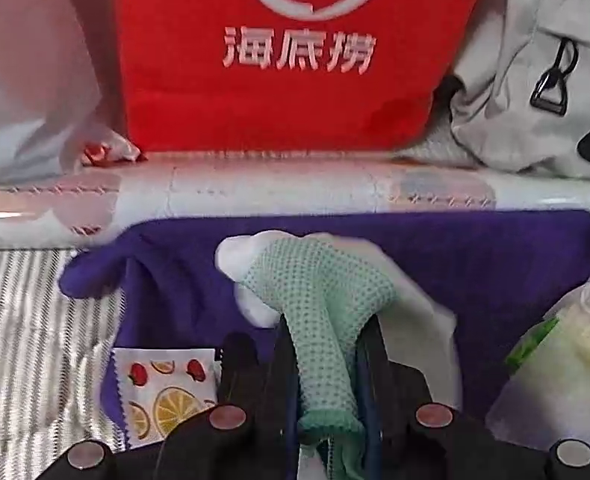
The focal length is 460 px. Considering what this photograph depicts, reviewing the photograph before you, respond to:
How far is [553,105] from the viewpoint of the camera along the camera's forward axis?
307 millimetres

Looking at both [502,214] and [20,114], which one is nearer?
[20,114]

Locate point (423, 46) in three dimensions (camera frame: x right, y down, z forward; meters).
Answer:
(0.085, -0.129, 0.279)

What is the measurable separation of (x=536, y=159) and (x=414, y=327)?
0.269 m

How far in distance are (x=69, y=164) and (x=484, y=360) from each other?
285 mm

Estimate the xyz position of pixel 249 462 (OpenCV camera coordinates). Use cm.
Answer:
(-0.8, 3.8, 7.2)

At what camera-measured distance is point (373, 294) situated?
12.0 centimetres

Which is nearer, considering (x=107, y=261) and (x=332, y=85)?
(x=107, y=261)

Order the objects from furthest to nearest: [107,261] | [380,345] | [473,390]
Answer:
[473,390] → [107,261] → [380,345]

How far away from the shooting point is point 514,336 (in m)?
0.266

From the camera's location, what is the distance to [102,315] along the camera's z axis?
24.2cm

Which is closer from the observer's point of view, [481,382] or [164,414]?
[164,414]

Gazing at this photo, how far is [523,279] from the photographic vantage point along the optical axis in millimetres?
292

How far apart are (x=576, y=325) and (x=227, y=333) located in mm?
186

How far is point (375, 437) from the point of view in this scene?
7.4 centimetres

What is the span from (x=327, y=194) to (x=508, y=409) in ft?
0.537

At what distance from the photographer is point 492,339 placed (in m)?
0.264

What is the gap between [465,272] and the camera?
0.941 ft

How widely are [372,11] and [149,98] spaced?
0.154m

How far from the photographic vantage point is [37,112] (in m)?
0.233

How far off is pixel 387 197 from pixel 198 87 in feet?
0.462

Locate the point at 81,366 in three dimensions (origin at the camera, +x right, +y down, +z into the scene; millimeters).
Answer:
(-115, 69, 222)

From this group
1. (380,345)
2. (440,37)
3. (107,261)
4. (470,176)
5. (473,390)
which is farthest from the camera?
(470,176)
